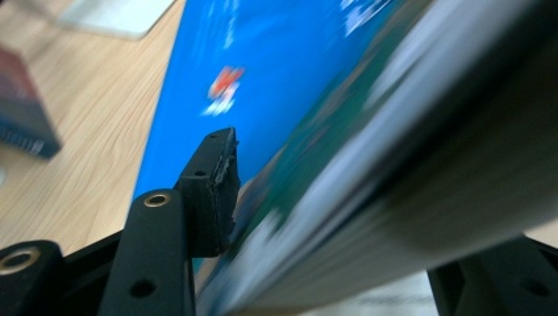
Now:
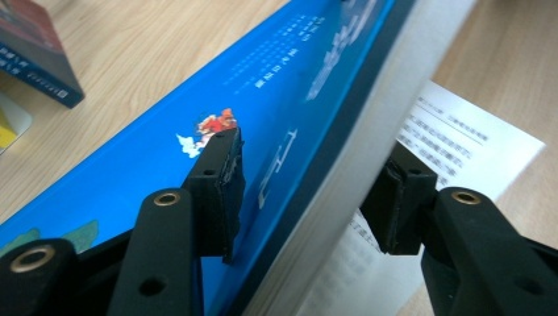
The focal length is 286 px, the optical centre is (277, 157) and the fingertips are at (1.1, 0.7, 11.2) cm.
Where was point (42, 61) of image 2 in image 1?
[14, 114]
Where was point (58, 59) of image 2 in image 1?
[32, 109]
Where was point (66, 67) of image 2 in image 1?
[41, 115]
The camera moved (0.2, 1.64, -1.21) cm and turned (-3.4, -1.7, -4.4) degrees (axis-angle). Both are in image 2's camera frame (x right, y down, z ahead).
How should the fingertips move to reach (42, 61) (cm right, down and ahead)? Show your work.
Same point in image 1: (14, 114)
Lens distortion: small, but there's too little parallax to triangulate reliably
Depth ≈ 21.3 cm
Right of the camera ≈ -17.7 cm
Down from the camera ≈ -7.3 cm
From the fingertips = (right, down, depth) − fingertips = (-17.7, -7.3, 21.3) − (1.1, 0.7, 11.2) = (-18.8, -8.0, 10.1) cm
Between the fingers? no
